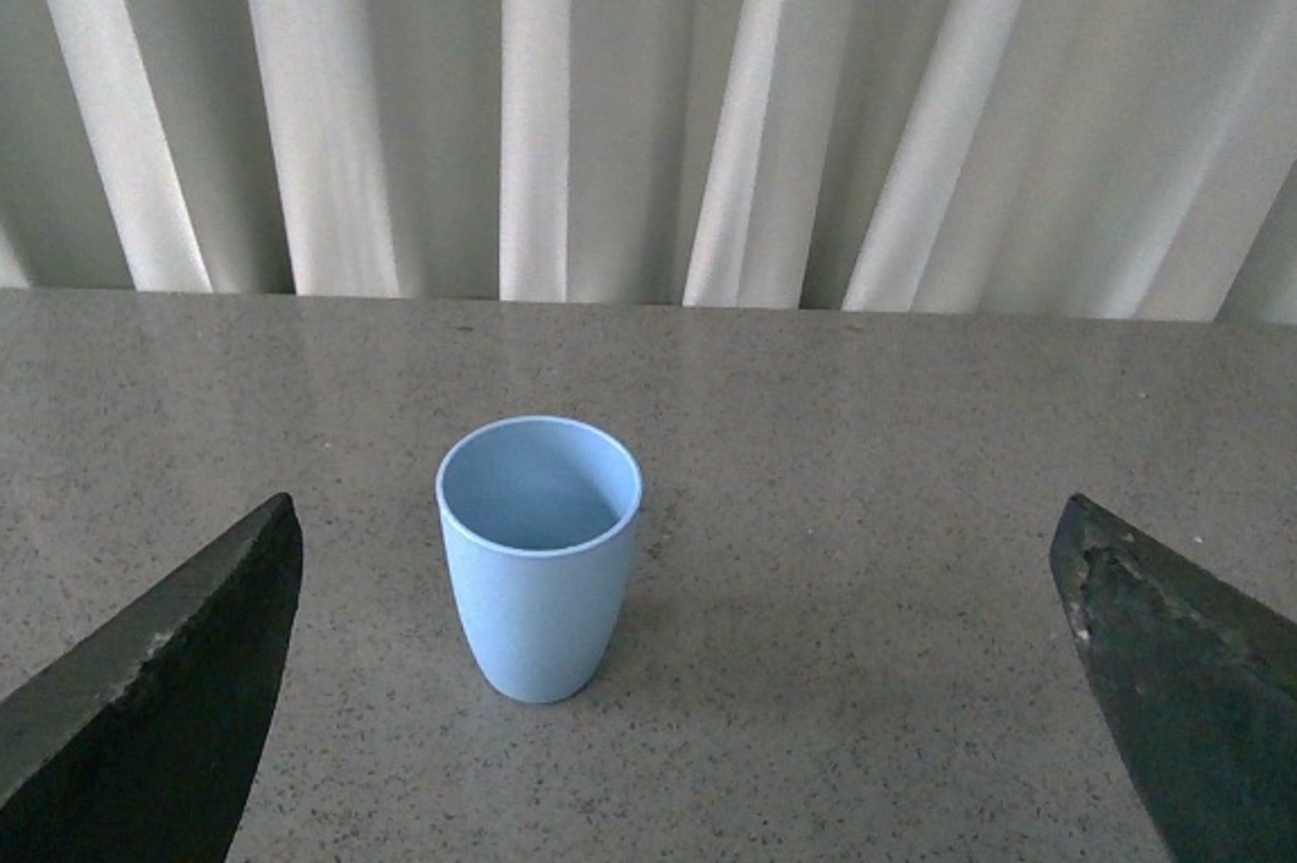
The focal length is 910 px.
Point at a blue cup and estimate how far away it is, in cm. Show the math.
Position in the image: (536, 493)
Edges: (505, 694), (550, 417)
Span in the image = √((550 − 505)² + (694 − 417)²) = 281 px
Physical span ≈ 11.6 cm
Depth = focal length × physical span ÷ span in the image = 910 × 11.6 ÷ 281 = 37.6 cm
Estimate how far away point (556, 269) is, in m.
0.65
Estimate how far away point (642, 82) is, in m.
0.59
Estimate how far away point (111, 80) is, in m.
0.56
